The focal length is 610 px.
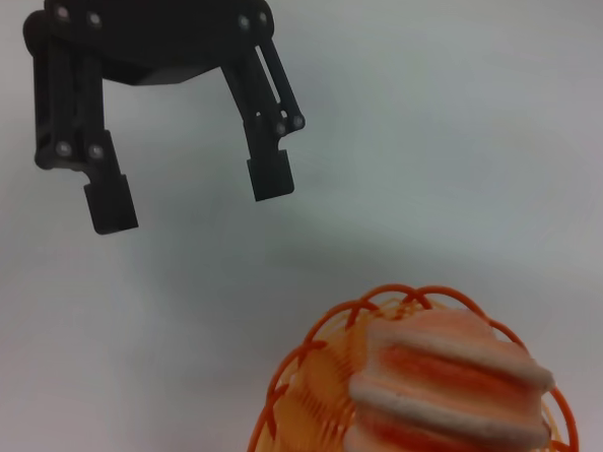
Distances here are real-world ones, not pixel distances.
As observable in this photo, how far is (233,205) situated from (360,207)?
0.07 metres

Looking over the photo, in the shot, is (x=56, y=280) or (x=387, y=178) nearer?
(x=56, y=280)

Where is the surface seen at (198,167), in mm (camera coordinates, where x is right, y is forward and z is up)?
(-58, 348, 33)

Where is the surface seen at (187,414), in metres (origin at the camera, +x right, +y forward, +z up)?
(-0.051, 0.274, -0.084)

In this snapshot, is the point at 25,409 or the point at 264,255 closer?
the point at 25,409

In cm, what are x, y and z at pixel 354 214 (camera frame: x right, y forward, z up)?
(3.0, 34.8, 0.6)

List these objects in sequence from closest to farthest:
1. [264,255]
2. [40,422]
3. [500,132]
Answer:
[40,422] < [264,255] < [500,132]

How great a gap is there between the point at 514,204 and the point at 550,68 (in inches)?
5.27

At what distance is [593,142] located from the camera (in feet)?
1.35

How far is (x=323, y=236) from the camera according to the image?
1.107 feet

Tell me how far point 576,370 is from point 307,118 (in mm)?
207

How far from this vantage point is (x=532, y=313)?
1.093 feet

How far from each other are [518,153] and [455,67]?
79 millimetres

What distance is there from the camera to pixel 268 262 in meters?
0.32

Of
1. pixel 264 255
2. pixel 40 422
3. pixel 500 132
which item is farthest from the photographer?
pixel 500 132

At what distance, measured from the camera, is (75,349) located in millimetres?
282

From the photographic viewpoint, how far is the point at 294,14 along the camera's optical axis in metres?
0.43

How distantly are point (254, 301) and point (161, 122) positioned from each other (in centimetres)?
12.5

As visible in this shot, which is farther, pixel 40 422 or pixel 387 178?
pixel 387 178

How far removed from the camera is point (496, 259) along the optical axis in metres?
0.35

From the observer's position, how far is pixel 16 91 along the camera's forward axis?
35.5cm

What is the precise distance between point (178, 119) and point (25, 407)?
0.18 metres

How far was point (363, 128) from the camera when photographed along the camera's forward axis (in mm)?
385
